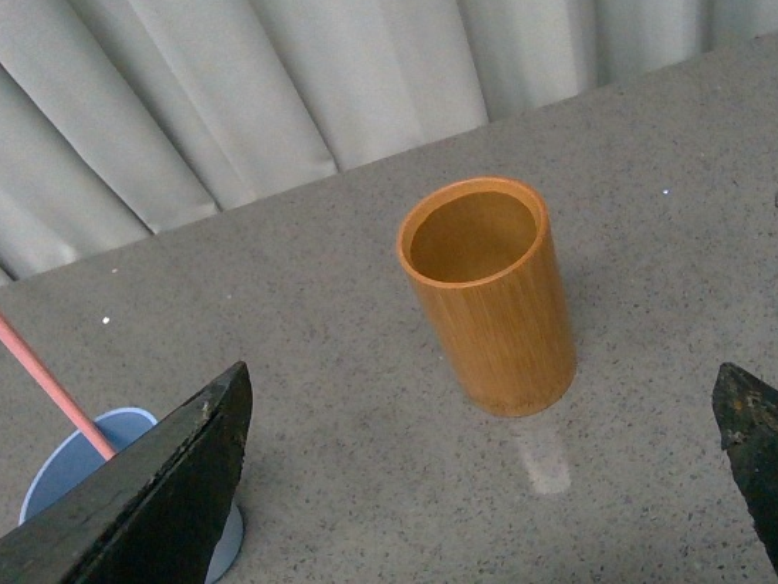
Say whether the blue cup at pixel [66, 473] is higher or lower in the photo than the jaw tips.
lower

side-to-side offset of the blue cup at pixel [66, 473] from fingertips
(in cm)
left 20.1

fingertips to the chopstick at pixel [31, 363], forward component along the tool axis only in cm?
14.7

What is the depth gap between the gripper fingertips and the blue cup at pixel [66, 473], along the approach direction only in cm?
12.4

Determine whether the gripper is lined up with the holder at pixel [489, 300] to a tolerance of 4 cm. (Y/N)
N

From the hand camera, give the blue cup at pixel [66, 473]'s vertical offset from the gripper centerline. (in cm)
down 18.6

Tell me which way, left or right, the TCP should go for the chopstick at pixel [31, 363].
left

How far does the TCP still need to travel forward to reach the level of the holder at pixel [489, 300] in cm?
15.7

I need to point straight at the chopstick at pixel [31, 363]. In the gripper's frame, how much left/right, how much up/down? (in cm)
left 21.3, then down 12.8

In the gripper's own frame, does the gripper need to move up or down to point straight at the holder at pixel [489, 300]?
down

